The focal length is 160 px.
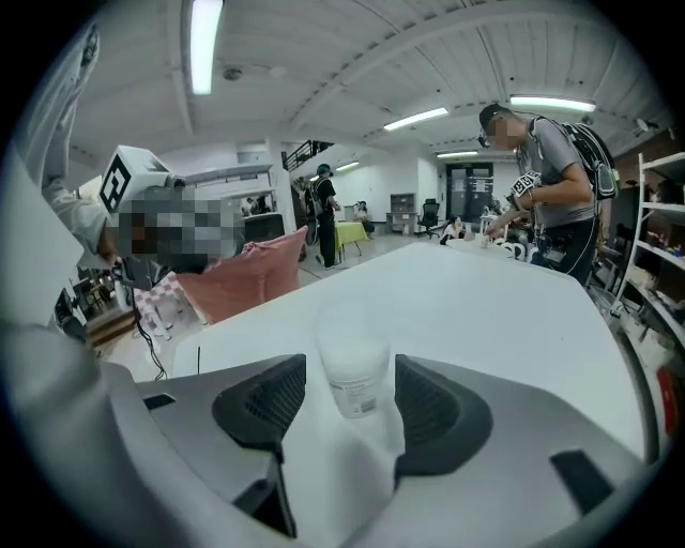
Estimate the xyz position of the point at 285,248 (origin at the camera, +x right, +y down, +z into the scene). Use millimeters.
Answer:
(-295, -136, 746)

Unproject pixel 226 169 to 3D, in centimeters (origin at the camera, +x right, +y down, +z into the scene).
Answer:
(-199.0, -178.1, 202.3)

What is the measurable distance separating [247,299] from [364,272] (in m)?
0.565

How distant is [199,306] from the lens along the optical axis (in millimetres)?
584

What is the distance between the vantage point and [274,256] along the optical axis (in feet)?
2.278

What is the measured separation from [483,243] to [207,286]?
5.431 feet

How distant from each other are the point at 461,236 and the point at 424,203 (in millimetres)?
2362

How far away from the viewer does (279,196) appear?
3129 mm

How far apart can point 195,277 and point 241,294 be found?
20.5 centimetres

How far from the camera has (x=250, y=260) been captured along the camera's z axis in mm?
606

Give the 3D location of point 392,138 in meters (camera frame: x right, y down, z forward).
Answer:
(1.317, -3.998, 3.741)

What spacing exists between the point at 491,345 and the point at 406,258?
0.362m

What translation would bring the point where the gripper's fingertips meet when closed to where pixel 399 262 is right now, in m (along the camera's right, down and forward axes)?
(0.168, -0.096, 0.369)

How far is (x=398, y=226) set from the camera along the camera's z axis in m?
5.291

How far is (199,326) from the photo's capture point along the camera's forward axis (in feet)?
5.188

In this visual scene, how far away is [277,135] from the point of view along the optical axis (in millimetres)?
2665

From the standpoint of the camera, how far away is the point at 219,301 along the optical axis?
1.964 ft

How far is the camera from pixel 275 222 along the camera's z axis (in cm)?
145.0

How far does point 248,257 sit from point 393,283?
0.562 metres
